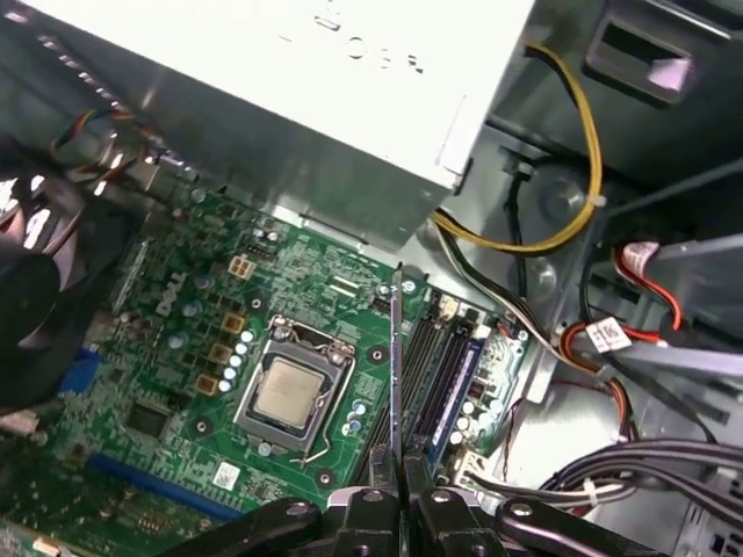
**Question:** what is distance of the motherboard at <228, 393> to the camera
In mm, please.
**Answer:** 259 mm

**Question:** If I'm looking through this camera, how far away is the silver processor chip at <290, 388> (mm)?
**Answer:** 255 mm

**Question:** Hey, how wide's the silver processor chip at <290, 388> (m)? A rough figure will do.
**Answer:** 0.03 m

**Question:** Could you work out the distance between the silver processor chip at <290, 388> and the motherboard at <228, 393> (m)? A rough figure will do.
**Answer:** 0.04 m

